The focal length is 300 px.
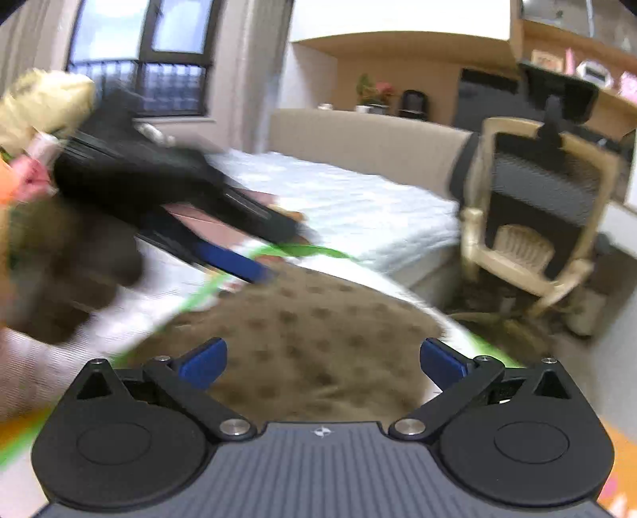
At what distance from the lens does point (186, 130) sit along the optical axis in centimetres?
215.5

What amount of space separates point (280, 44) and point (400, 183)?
6.612ft

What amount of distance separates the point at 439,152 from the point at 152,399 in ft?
4.514

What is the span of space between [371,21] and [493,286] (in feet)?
5.082

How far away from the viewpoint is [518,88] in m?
1.183

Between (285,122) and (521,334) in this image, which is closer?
(521,334)

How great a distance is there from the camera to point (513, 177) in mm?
776

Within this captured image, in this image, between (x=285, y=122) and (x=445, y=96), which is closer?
(x=445, y=96)

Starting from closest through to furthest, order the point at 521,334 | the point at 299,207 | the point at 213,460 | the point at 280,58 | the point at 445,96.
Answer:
the point at 213,460, the point at 299,207, the point at 521,334, the point at 445,96, the point at 280,58

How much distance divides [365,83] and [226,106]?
4.431ft

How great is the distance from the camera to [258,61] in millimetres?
2165

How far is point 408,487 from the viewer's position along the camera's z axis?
0.132 ft

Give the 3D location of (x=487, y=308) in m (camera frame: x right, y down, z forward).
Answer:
(0.720, 0.157, 1.182)

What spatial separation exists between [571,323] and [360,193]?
1.457 m

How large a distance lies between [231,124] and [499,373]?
2.856 meters

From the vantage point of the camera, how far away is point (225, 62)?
2.070 m

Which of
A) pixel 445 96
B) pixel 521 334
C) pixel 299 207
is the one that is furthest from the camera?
pixel 445 96

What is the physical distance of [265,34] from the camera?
80.70 inches

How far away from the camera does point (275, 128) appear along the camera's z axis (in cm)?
188.1

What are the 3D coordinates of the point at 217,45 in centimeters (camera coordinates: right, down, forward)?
(-94.0, -199.5, 194.3)

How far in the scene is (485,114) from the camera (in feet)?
4.491

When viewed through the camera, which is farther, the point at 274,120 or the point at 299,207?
the point at 274,120

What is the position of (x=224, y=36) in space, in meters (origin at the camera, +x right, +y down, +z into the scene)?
(-0.889, -2.092, 1.929)
